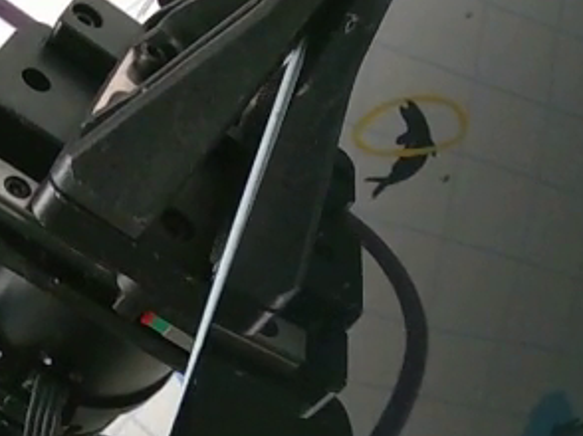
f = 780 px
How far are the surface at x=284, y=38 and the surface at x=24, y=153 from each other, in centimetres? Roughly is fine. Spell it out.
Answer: Six centimetres
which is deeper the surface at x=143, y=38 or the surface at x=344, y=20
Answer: The surface at x=143, y=38
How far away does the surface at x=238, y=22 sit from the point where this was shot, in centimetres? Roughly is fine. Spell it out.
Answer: Thirteen centimetres
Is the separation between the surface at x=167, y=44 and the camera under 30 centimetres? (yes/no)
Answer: Yes
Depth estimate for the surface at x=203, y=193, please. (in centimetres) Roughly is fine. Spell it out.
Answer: Sixteen centimetres
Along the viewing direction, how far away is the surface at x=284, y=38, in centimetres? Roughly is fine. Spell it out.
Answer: Thirteen centimetres
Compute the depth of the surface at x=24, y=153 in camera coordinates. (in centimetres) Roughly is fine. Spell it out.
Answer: Sixteen centimetres
